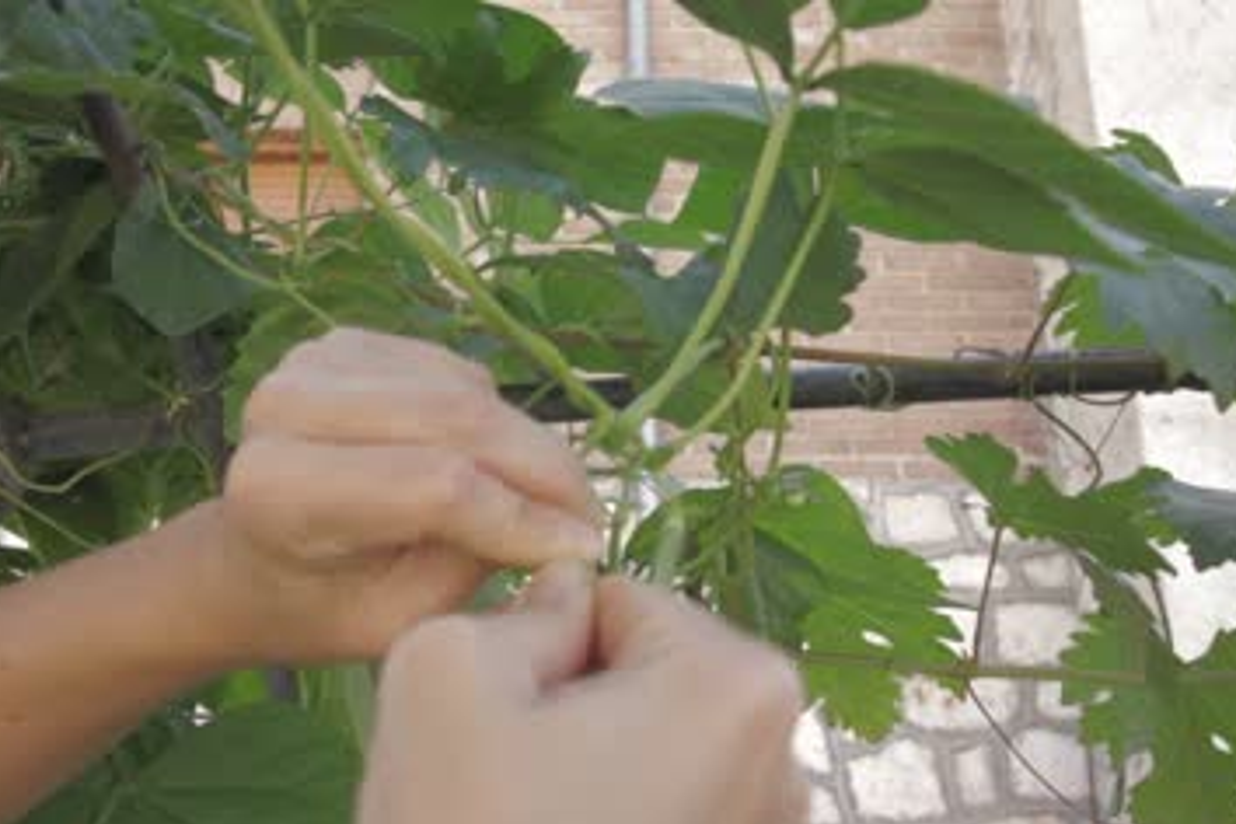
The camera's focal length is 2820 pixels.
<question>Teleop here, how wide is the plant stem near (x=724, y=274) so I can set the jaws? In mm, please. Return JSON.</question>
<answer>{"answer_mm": 6}</answer>
